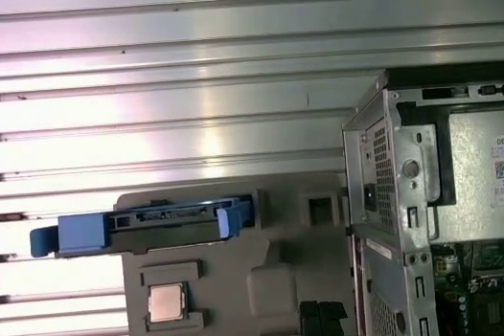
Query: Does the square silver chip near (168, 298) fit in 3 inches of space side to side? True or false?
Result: true
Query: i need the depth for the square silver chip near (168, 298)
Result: around 356 millimeters
